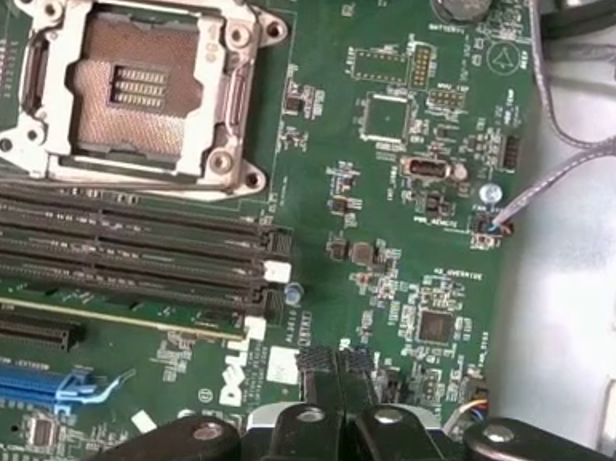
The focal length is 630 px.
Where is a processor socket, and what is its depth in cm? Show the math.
Location: (140, 71)
Endpoints: (22, 72), (249, 101)
Span in pixels = sqrt((249 - 22)^2 + (101 - 72)^2) = 229 px
Physical span ≈ 8.5 cm
Depth = focal length * physical span / span in pixels = 630 * 8.5 / 229 = 23.4 cm
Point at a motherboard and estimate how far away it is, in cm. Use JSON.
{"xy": [135, 160], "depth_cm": 23.6}
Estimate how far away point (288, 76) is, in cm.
23.6
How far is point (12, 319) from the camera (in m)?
0.234
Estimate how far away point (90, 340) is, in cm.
24.0
